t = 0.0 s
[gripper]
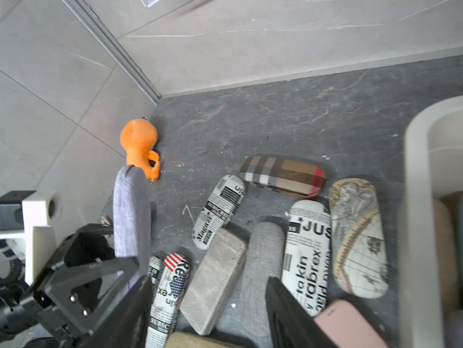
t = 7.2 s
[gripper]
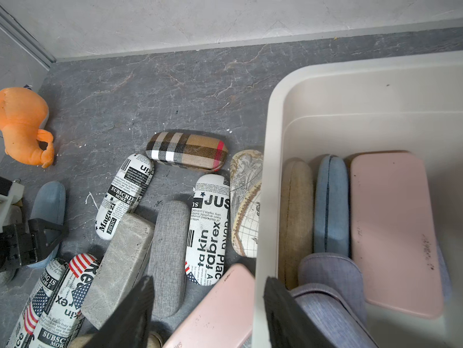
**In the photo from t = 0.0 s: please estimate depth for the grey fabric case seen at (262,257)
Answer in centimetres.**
32.7

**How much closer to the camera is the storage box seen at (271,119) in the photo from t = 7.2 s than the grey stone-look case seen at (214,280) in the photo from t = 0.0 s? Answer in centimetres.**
16.3

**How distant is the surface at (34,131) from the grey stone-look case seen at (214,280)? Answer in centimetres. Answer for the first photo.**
62.6

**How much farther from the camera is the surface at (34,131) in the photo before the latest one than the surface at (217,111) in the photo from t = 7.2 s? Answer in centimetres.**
9.6

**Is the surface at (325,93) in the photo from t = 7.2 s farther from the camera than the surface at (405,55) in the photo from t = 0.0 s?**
No

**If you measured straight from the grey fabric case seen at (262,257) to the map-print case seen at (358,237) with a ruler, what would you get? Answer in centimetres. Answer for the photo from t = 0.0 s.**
13.8

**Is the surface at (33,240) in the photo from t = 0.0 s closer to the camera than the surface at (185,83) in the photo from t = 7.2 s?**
Yes

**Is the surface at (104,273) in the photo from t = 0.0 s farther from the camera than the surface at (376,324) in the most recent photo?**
No

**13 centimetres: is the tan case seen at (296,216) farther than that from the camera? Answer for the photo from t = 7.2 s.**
Yes

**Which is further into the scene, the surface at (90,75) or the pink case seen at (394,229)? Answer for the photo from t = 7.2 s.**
surface at (90,75)

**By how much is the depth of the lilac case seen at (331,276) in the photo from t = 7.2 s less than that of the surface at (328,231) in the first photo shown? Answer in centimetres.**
11.1

